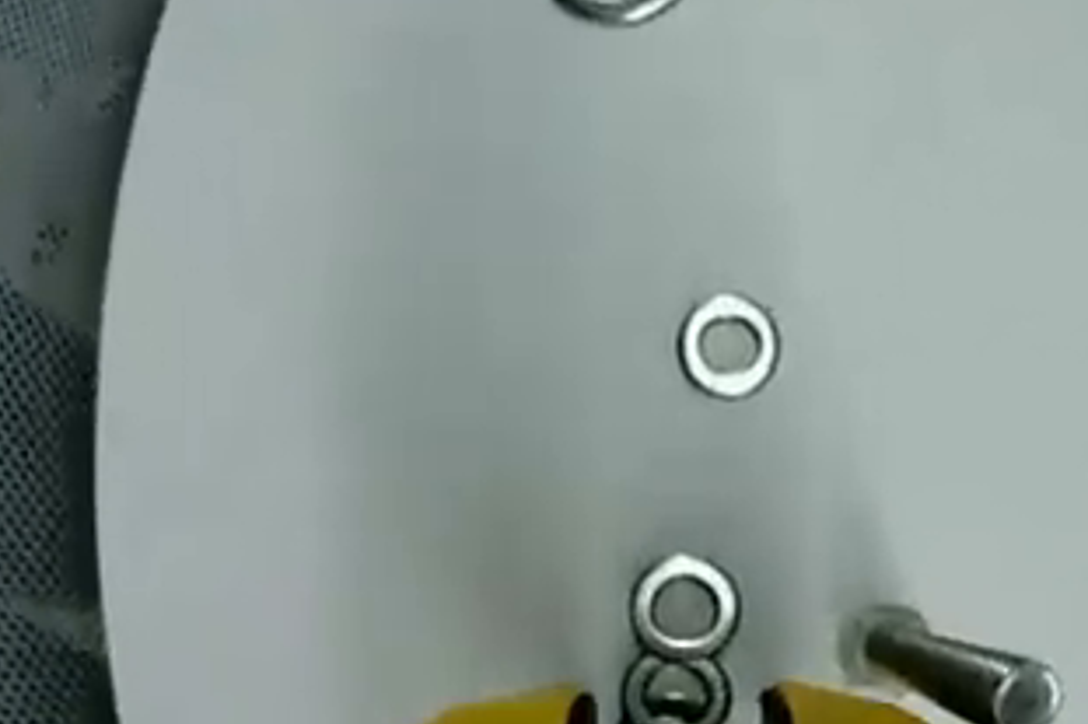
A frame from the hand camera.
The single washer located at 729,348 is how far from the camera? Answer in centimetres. The depth is 13.8 cm.
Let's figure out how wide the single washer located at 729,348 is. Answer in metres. I'd put it at 0.018 m.
